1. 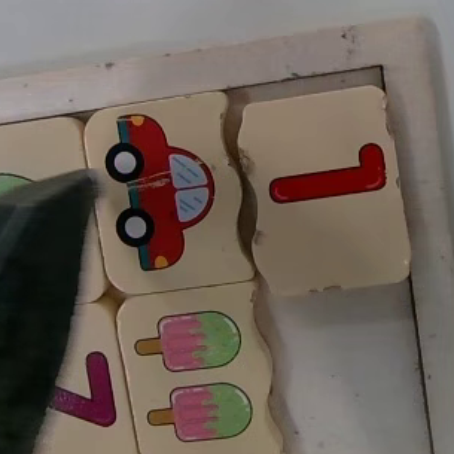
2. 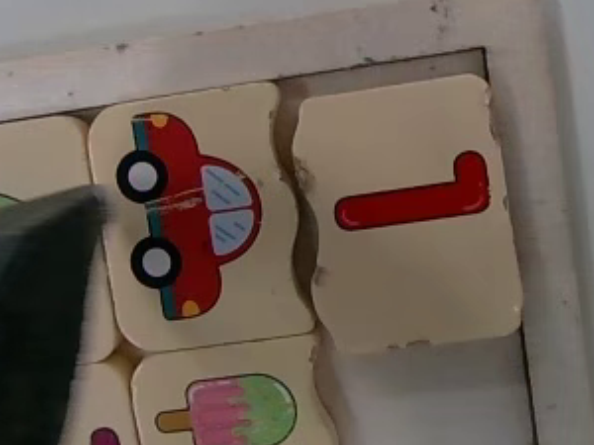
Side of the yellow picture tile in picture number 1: right.
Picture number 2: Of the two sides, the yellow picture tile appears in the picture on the right.
